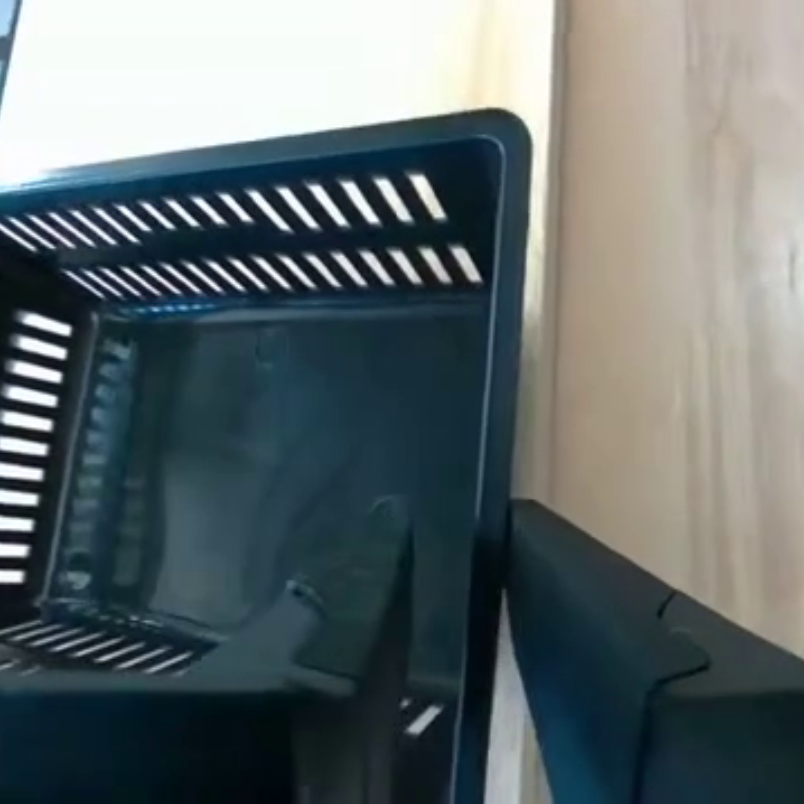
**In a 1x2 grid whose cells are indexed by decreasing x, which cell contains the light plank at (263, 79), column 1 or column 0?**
Column 1

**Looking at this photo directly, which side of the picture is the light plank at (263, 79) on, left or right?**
Left

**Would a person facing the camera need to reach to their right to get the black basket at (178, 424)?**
Yes

